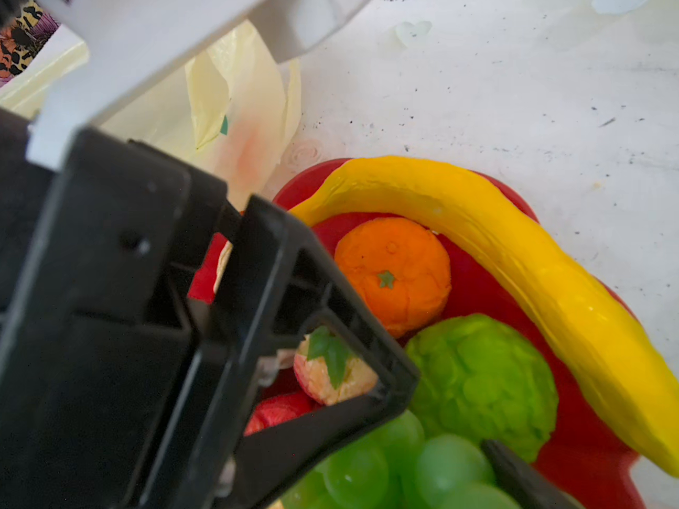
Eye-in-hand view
Input: Can you tell how far pixel (648, 453) is from the camera? Reply in plain English.
Output: In this image, the depth of pixel (648, 453) is roughly 13.6 cm.
Input: Work out which of pixel (495, 443) and pixel (585, 220) is closer to the camera. Reply in plain English.
Output: Between pixel (495, 443) and pixel (585, 220), the one closer to the camera is pixel (495, 443).
Input: I want the depth gap: how far behind pixel (480, 435) is pixel (270, 132)? Reply in plain English.
Output: The extra depth of pixel (270, 132) over pixel (480, 435) is 11.6 cm.
Input: How much is the distance from pixel (648, 453) to pixel (480, 435)? Reply in plain English.
Output: A string stretched from pixel (648, 453) to pixel (480, 435) would measure 5.4 cm.
Input: Depth of pixel (492, 51) from the viewer? Reply in plain English.
Output: From where the picture was taken, pixel (492, 51) is about 31.8 cm away.
Input: Find the distance between pixel (529, 77) and the camera. Reply in plain English.
Output: Measured from the camera, pixel (529, 77) is 29.8 cm away.
